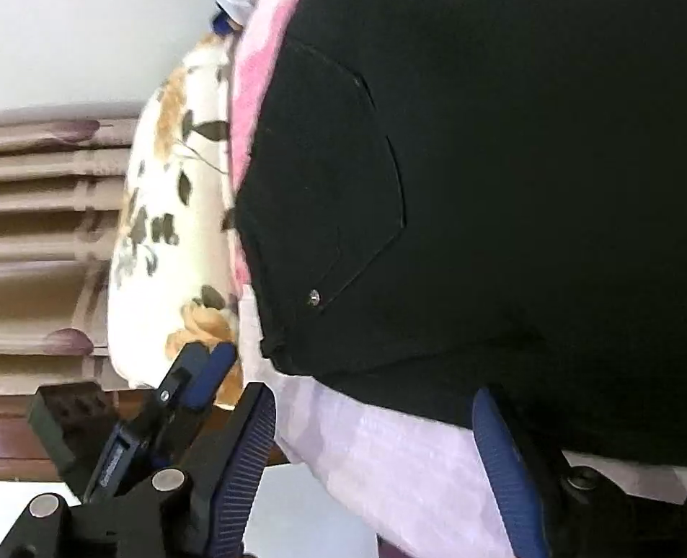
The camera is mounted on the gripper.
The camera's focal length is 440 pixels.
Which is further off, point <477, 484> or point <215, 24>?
Point <215, 24>
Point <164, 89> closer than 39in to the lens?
Yes
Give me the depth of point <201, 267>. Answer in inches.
25.3in
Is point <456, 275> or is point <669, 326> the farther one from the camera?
Point <456, 275>
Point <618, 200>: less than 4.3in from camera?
Yes
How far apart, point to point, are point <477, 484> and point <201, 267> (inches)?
22.4in
